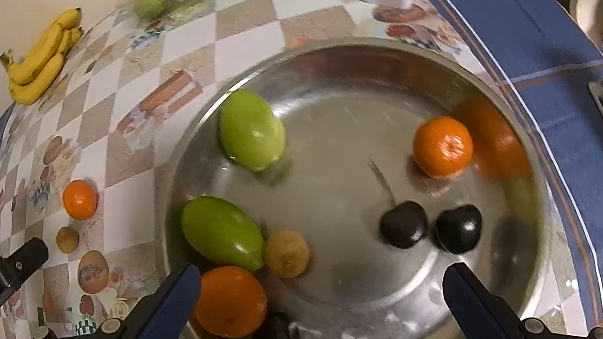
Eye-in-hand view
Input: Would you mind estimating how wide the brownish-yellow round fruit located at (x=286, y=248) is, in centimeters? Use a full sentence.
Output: The true width of the brownish-yellow round fruit located at (x=286, y=248) is 2.5 cm.
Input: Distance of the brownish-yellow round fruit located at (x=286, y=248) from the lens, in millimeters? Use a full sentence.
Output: The z-distance from the camera to the brownish-yellow round fruit located at (x=286, y=248) is 152 mm.
